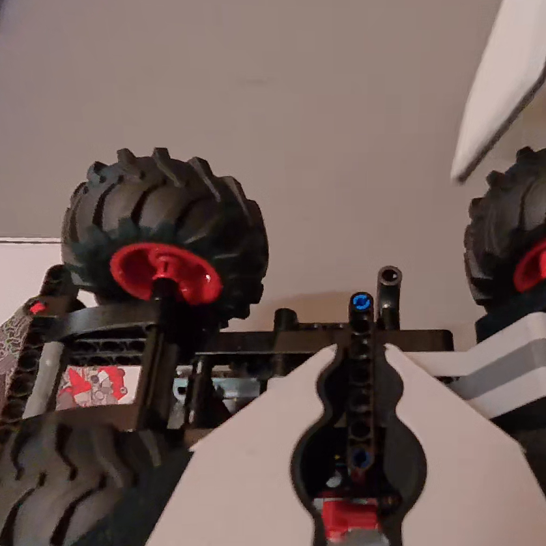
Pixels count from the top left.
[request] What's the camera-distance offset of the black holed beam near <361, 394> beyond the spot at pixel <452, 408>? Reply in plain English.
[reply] The black holed beam near <361, 394> is 33 mm farther back.
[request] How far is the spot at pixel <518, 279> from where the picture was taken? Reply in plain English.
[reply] About 139 mm.
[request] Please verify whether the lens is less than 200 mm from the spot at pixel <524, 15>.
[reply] yes
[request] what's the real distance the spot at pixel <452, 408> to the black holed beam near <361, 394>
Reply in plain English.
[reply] Just about 35 mm.
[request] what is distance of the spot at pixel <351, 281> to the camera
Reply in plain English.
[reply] About 252 mm from the camera.
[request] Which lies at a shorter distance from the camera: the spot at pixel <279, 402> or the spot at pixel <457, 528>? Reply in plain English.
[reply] It's the spot at pixel <457, 528>.
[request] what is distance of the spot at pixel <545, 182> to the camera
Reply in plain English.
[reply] 128 mm or so.
